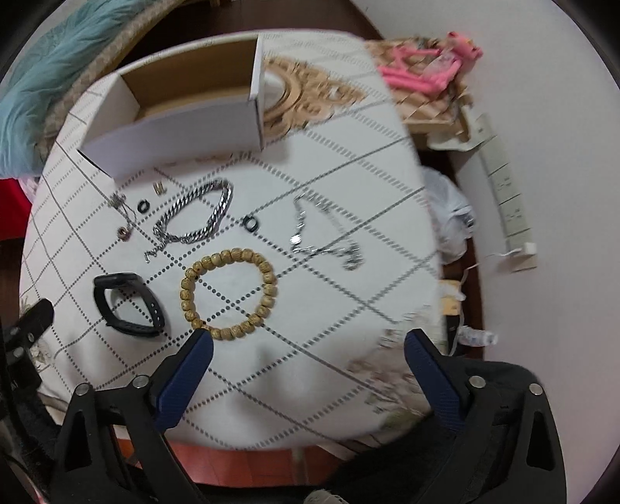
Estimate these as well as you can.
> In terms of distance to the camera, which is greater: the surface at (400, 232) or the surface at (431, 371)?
surface at (400, 232)
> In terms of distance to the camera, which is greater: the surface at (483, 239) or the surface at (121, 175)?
surface at (483, 239)
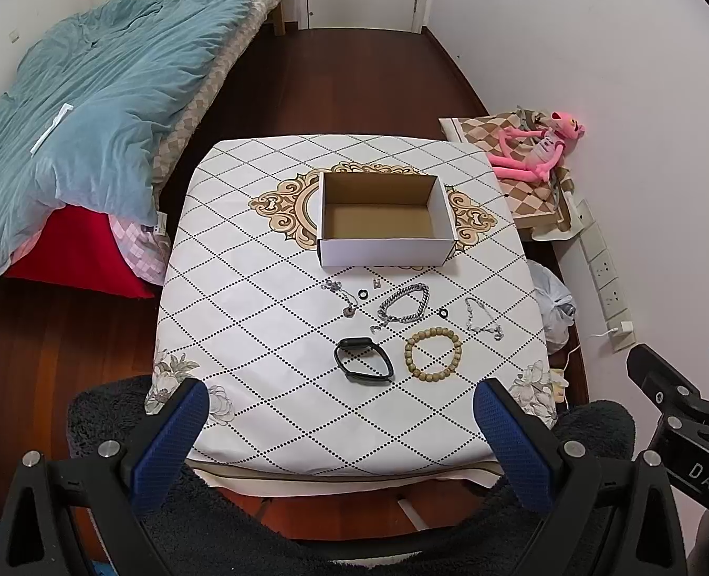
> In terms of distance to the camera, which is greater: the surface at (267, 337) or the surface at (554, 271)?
surface at (554, 271)
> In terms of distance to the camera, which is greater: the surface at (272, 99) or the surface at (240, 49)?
surface at (272, 99)
